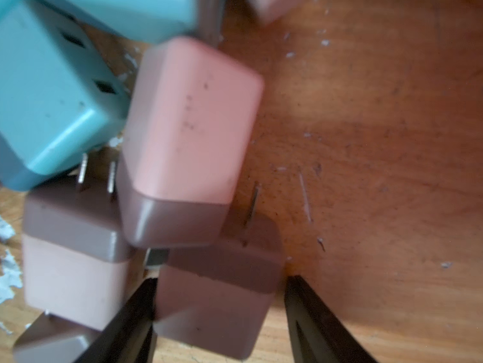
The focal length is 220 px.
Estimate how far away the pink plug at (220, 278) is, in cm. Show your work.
Real size ≈ 3.8 cm
Endpoints: (166, 262), (275, 295)
Size in the image = √((275 − 166)² + (295 − 262)²) = 114 px
Depth = focal length × real size / size in the image = 220 × 3.8 / 114 = 7.3 cm
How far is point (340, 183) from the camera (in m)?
0.089
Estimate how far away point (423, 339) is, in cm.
10.0
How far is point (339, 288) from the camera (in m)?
0.099
